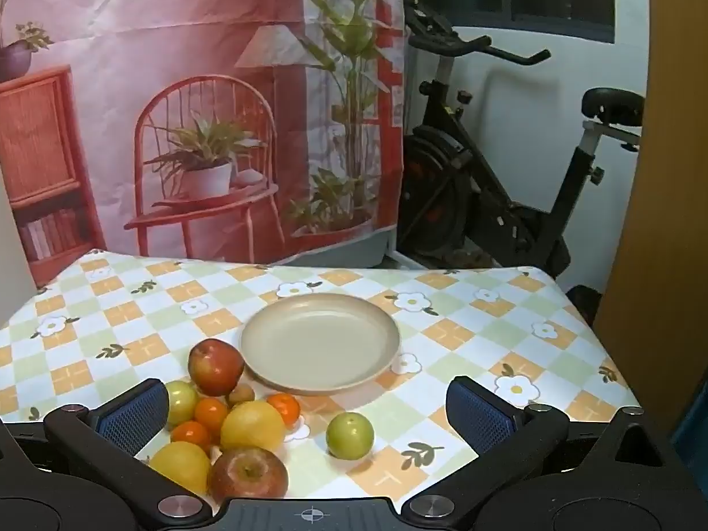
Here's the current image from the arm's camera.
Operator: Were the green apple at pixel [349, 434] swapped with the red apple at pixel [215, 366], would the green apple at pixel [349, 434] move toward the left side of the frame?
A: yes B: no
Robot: A
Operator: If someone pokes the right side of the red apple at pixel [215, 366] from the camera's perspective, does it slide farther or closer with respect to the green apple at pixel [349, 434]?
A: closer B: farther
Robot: B
